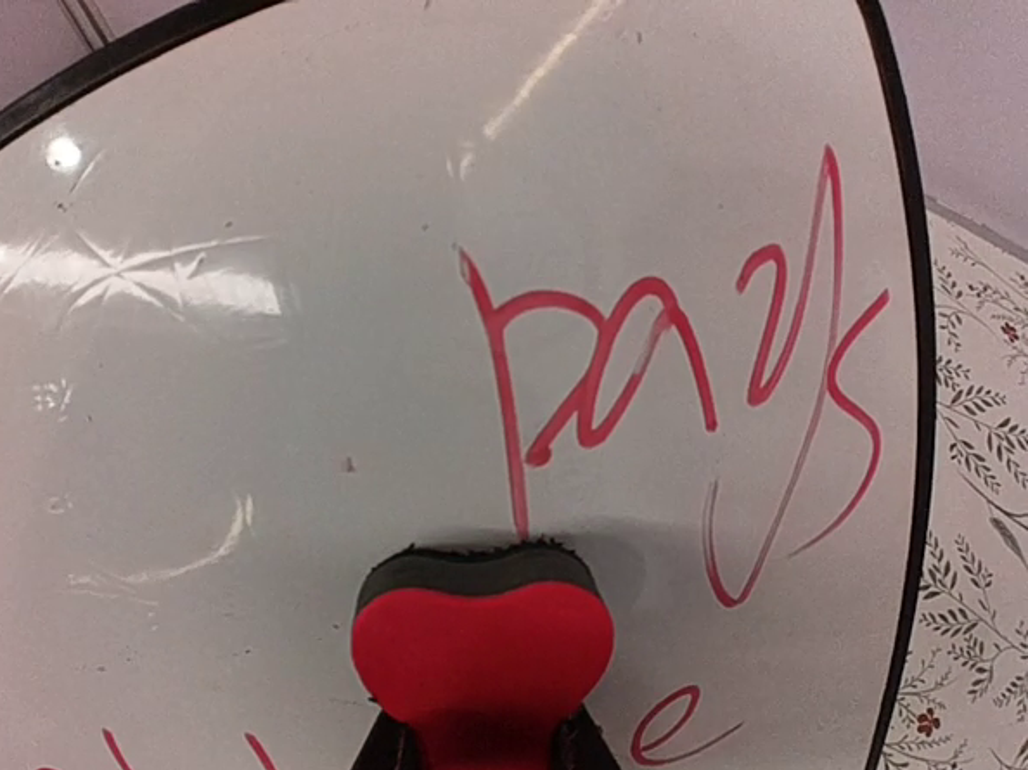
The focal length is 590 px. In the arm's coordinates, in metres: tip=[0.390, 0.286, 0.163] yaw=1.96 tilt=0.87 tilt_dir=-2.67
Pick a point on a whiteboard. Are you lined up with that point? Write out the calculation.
Whiteboard: at (314, 286)
Going straight down, the gripper lands at: (485, 713)
Offset right in the picture ≈ -0.017 m
Offset up in the picture ≈ 0.058 m
Picture right, in the arm's axes = (cos(yaw), sin(yaw)) = (cos(1.96), sin(1.96)) = (-0.379, 0.925)
Picture up, in the arm's axes = (-sin(yaw), cos(yaw)) = (-0.925, -0.379)
Move = offset right × picture right + offset up × picture up = -0.017 × (-0.379, 0.925) + 0.058 × (-0.925, -0.379) = (-0.047, -0.038) m
Goal = tip + move = (0.390, 0.286) + (-0.047, -0.038) = (0.343, 0.248) m
Distance to move = √((-0.047)² + (-0.038)²) = 0.060 m
Lined up (within 0.02 m)? 0.060 ≥ 0.02, so no
